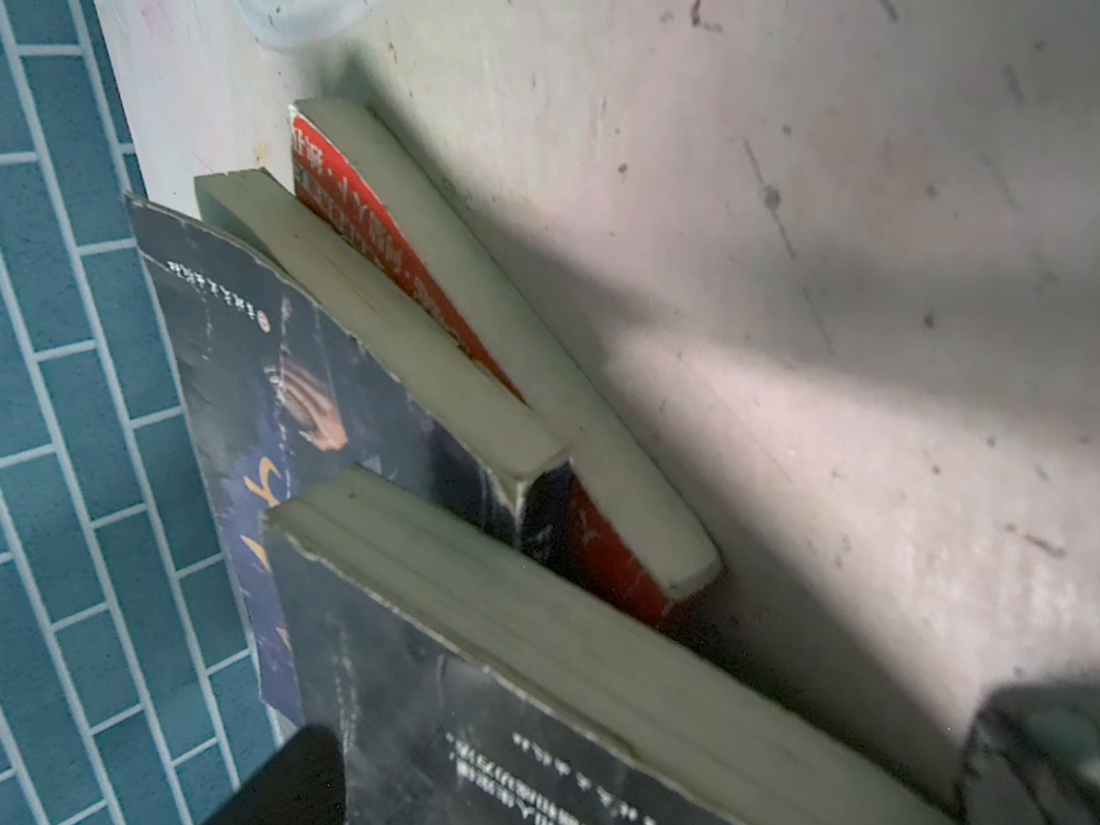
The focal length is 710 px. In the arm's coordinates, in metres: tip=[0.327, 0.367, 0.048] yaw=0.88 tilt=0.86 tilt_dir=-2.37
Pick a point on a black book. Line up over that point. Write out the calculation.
Black book: at (590, 801)
Where the gripper would land: (636, 749)
Error right in the picture ≈ -0.002 m
Error up in the picture ≈ -0.005 m
Picture right, in the arm's axes = (cos(yaw), sin(yaw)) = (cos(0.88), sin(0.88)) = (0.637, 0.771)
Picture up, in the arm's axes = (-sin(yaw), cos(yaw)) = (-0.771, 0.637)
Move = error right · picture right + error up · picture up = -0.002 · (0.637, 0.771) + (-0.005) · (-0.771, 0.637) = (0.003, -0.005) m
New position = tip + move = (0.327, 0.367) + (0.003, -0.005) = (0.330, 0.362) m
Length of the move = √(0.003² + (-0.005)²) = 0.006 m
Lined up before moving (within 0.02 m)? 0.006 < 0.02, so yes
